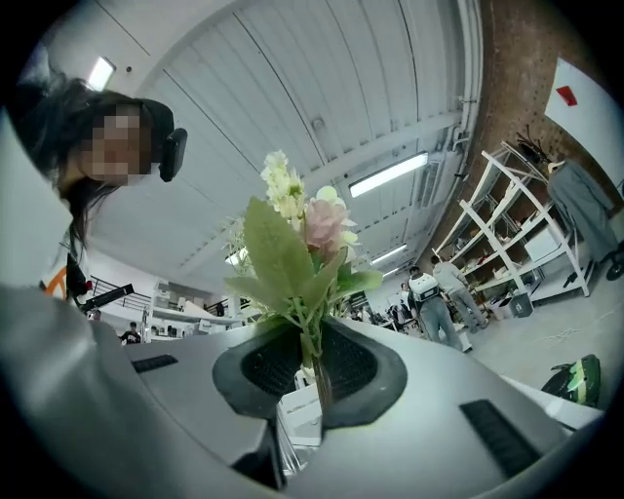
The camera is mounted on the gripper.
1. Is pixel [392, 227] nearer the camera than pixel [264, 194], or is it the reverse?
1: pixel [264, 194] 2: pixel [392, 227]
1
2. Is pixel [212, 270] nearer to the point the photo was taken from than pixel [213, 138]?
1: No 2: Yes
1
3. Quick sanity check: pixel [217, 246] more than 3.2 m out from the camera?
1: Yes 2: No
2
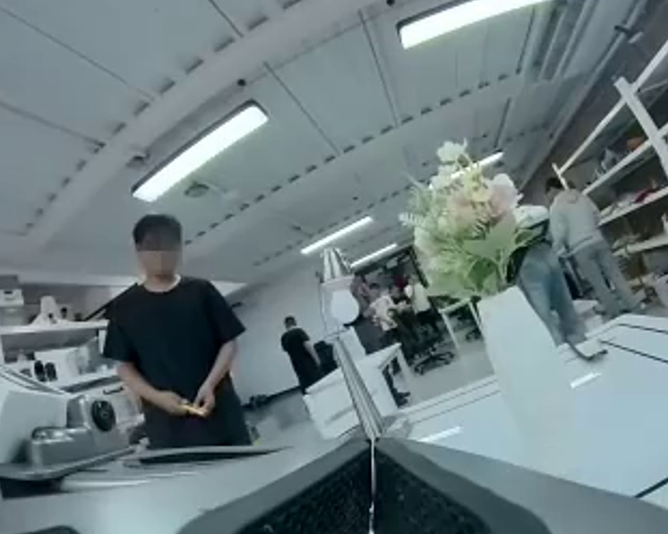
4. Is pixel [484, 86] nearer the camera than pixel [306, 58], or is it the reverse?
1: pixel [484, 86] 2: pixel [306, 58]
2
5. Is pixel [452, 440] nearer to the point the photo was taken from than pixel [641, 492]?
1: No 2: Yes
1
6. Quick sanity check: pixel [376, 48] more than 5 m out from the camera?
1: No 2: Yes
1
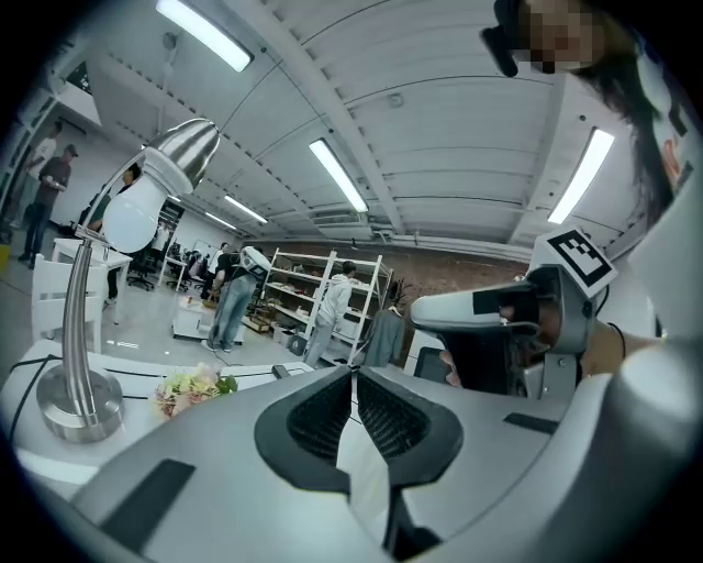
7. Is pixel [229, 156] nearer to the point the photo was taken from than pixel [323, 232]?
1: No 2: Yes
2
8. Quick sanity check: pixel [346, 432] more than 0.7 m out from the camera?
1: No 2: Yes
1
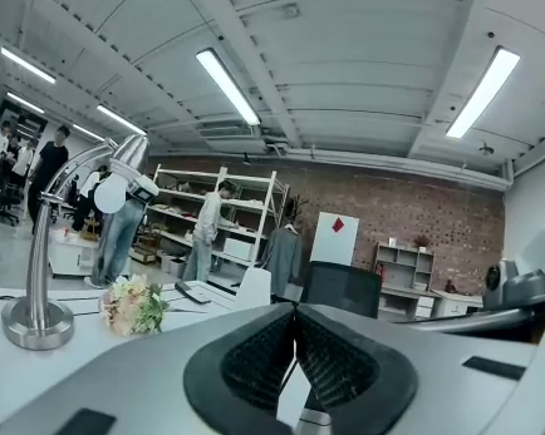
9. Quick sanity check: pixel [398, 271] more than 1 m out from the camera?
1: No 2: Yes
2
